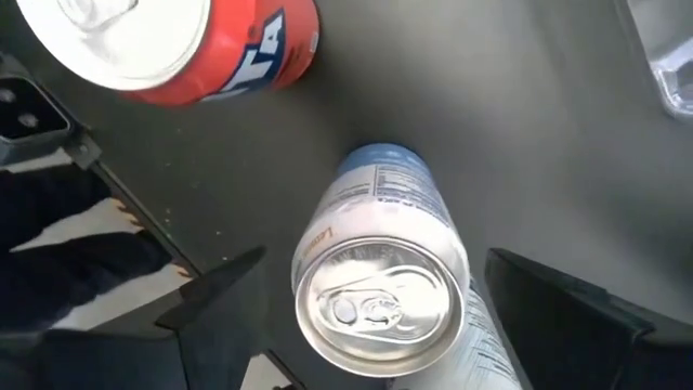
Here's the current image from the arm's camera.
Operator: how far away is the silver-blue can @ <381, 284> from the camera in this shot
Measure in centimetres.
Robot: 11.7 centimetres
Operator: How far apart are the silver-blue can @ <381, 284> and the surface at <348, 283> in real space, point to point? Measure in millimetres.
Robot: 11 millimetres
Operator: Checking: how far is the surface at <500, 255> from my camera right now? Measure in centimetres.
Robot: 9.9 centimetres
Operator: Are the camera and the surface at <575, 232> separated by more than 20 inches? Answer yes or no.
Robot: no
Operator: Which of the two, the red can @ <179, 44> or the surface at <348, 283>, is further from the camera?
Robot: the surface at <348, 283>
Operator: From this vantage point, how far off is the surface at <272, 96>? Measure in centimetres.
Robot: 21.7 centimetres
